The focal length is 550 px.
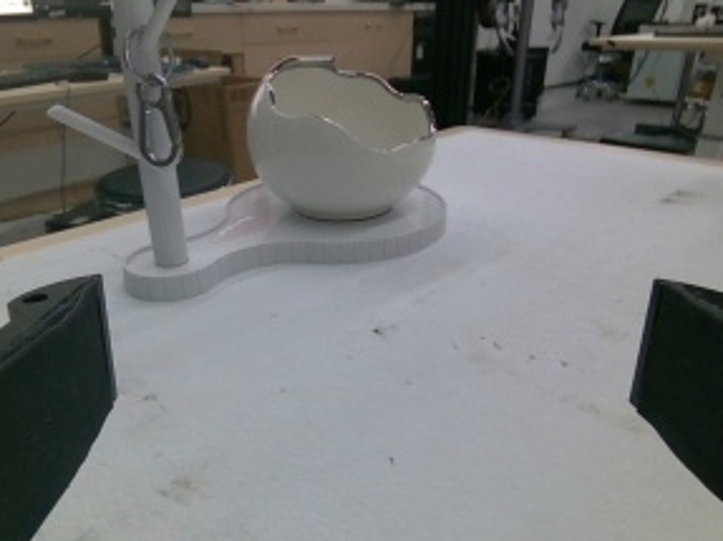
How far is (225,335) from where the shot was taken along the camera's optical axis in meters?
0.276

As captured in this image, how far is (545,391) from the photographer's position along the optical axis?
0.242 meters

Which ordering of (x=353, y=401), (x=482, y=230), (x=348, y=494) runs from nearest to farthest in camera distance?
1. (x=348, y=494)
2. (x=353, y=401)
3. (x=482, y=230)

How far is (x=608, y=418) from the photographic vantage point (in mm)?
227

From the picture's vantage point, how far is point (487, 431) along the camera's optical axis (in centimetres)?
21.8

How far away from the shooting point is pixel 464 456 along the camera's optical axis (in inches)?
8.06

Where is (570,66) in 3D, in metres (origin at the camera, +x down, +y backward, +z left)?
(-1.624, -4.470, -1.651)

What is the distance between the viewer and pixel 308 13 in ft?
8.848

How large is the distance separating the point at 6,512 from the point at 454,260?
32.4 centimetres

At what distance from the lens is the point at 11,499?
5.8 centimetres

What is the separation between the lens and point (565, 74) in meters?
4.467

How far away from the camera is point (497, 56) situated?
11.836ft

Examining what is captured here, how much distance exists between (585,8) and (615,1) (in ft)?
0.729

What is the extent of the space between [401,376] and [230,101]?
6.952ft

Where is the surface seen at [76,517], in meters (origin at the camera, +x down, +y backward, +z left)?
(0.082, -0.173, 0.094)

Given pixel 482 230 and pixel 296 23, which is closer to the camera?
pixel 482 230

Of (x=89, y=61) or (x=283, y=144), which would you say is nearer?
(x=283, y=144)

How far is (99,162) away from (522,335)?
1.752 meters

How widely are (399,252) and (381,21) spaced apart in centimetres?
299.6

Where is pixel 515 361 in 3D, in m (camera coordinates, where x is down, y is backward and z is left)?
(0.042, -0.263, -0.071)

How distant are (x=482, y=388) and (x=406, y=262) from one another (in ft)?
0.435

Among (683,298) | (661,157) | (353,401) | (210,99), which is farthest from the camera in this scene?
(210,99)

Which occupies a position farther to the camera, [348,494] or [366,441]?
[366,441]
